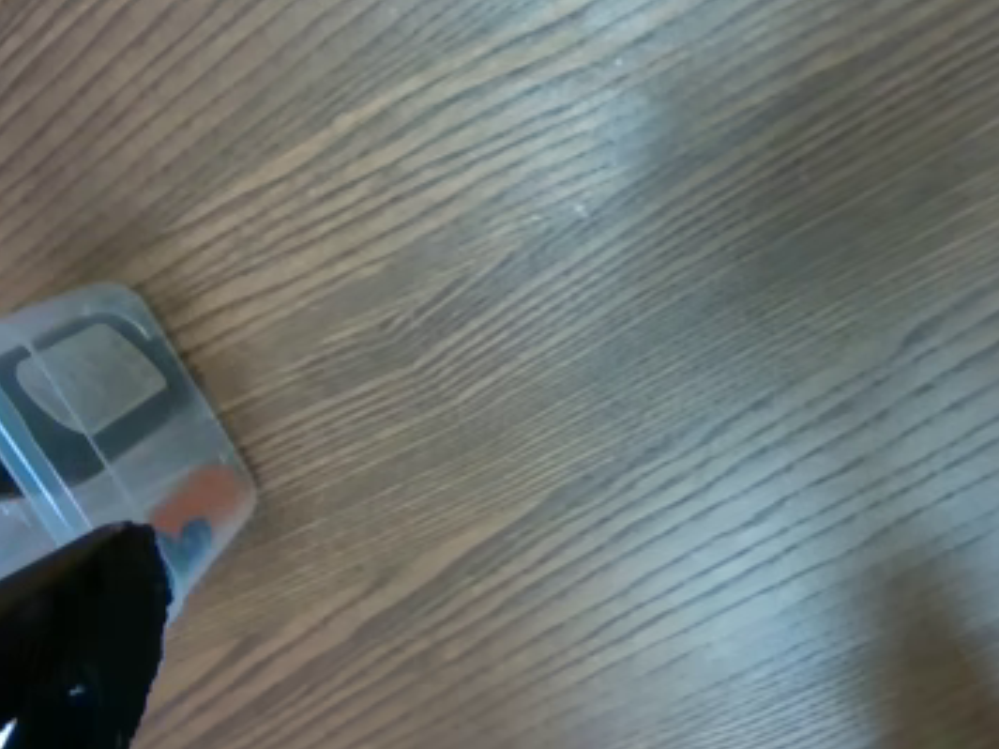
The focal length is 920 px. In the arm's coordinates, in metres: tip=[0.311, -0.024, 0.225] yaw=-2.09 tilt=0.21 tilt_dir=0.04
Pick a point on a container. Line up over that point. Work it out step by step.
Container: at (9, 432)
Going straight down, the gripper lands at: (666, 176)
Offset right in the image ≈ -0.190 m
Offset up in the image ≈ -0.065 m
Image right, in the arm's axes = (cos(yaw), sin(yaw)) = (cos(-2.09), sin(-2.09)) = (-0.496, -0.868)
Image up, in the arm's axes = (-sin(yaw), cos(yaw)) = (0.868, -0.496)
Move = offset right * image right + offset up * image up = -0.190 * (-0.496, -0.868) + (-0.065) * (0.868, -0.496) = (0.038, 0.197) m
Target = tip + move = (0.311, -0.024) + (0.038, 0.197) = (0.349, 0.173) m
Length of the move = sqrt(0.038^2 + 0.197^2) = 0.201 m
Lined up before the move (within 0.02 m)? 0.201 >= 0.02, so no
